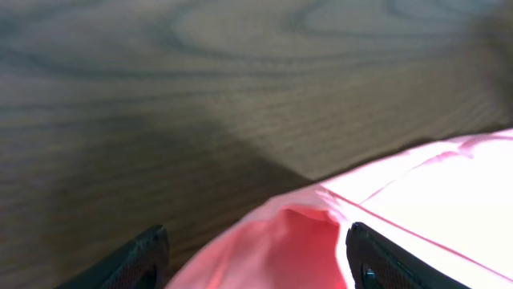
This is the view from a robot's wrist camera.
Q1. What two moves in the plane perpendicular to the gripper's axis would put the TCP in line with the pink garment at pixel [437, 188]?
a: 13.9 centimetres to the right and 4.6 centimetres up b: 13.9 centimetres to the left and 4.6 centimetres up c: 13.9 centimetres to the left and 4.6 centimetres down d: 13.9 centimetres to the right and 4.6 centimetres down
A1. d

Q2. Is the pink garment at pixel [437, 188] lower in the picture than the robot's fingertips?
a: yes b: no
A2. b

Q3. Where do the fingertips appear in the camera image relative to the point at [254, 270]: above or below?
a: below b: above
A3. b

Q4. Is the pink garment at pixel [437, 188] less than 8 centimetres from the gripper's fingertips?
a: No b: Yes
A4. a

